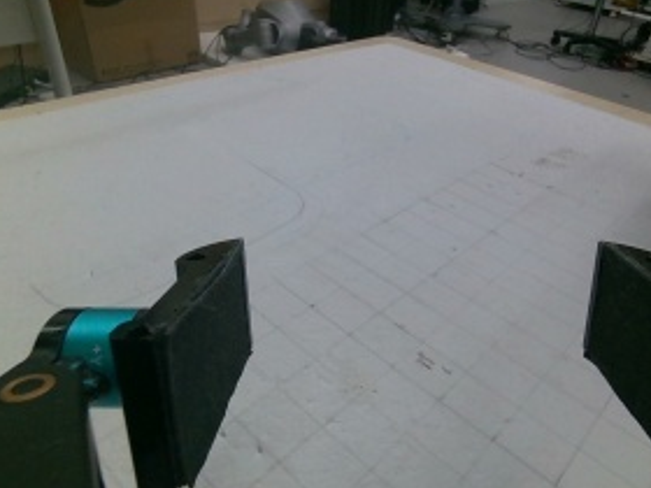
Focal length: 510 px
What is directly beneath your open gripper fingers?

A pale surface with grid lines

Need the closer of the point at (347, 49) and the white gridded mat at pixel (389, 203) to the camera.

the white gridded mat at pixel (389, 203)

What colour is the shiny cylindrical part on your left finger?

The shiny cylindrical part is teal.

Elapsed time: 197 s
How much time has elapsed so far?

197 seconds have elapsed.

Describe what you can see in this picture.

Two dark gripper fingers are held open over a large pale surface with grid lines and faint marks, with a cardboard box and some clutter in the background.

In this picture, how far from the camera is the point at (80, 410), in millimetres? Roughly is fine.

around 61 millimetres

